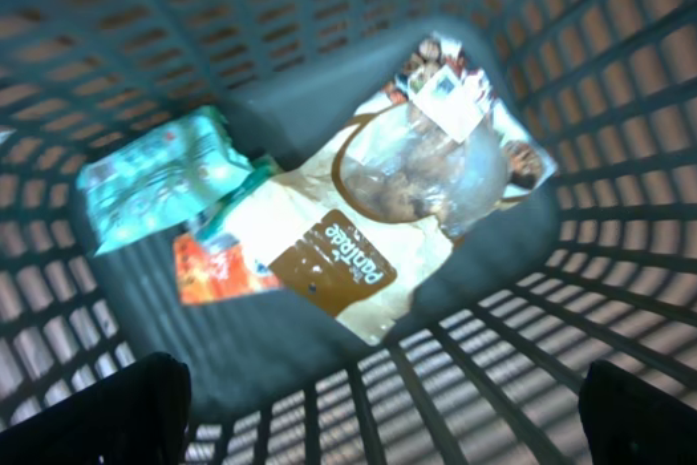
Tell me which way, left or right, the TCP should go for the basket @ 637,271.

right

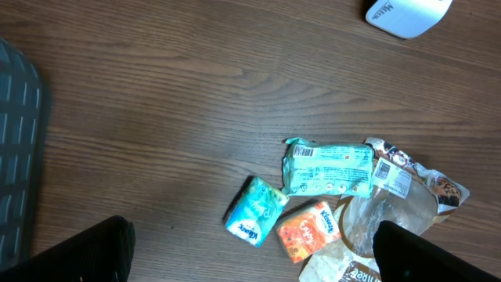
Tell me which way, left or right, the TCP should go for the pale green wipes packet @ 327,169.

right

